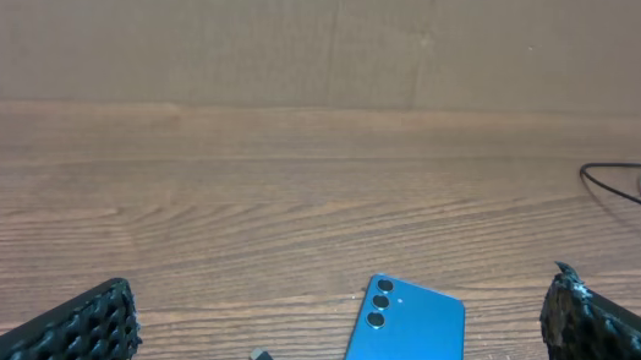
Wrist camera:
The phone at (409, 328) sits two hundred thirteen millimetres from the gripper's fingertips.
